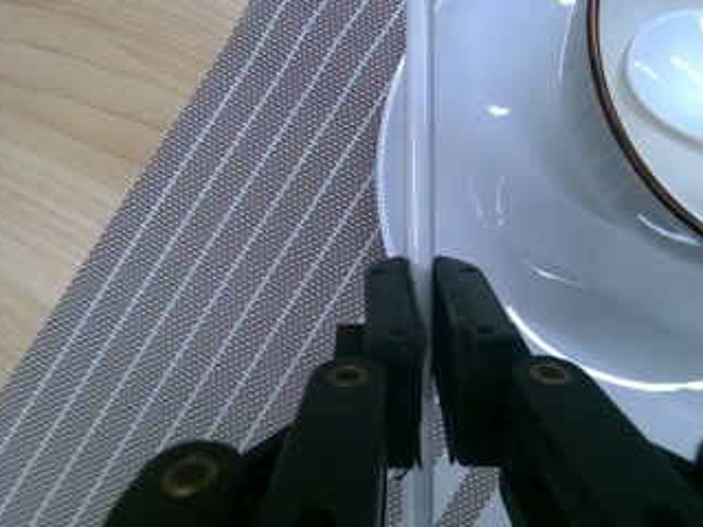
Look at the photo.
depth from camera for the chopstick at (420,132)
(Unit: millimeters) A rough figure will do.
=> 114 millimeters.
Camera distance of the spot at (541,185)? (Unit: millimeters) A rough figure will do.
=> 162 millimeters.
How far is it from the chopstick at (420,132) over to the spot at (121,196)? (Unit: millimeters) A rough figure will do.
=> 129 millimeters.
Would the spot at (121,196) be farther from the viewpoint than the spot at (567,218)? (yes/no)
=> Yes.
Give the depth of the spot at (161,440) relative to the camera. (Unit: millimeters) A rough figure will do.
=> 181 millimeters.
